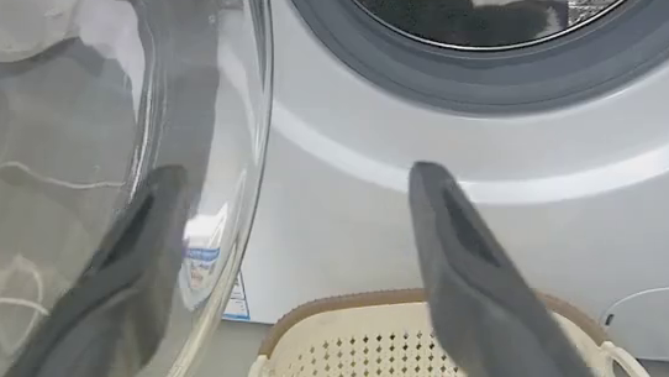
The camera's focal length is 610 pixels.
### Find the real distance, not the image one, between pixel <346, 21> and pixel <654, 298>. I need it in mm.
387mm

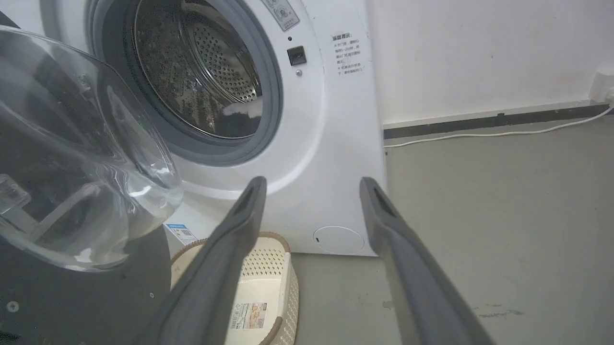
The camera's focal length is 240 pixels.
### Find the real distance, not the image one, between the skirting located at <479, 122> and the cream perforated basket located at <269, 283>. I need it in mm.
852mm

